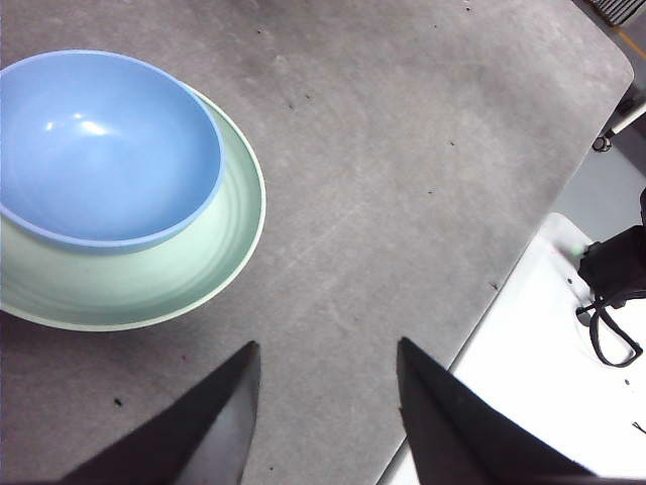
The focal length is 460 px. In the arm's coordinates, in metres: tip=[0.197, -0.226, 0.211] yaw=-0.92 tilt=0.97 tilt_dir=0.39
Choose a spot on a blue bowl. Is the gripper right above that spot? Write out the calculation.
Blue bowl: pixel (102, 147)
Spot straight below the gripper: (221, 453)
Error right in the image ≈ -0.105 m
Error up in the image ≈ 0.168 m
Image right, in the arm's axes = (cos(yaw), sin(yaw)) = (cos(-0.92), sin(-0.92)) = (0.606, -0.796)
Image up, in the arm's axes = (-sin(yaw), cos(yaw)) = (0.796, 0.606)
Move = error right * image right + error up * image up = -0.105 * (0.606, -0.796) + 0.168 * (0.796, 0.606) = (0.070, 0.185) m
Target = tip + move = (0.197, -0.226) + (0.070, 0.185) = (0.267, -0.041) m
Length of the move = sqrt(0.070^2 + 0.185^2) = 0.198 m
Lined up (within 0.02 m)? 0.198 >= 0.02, so no
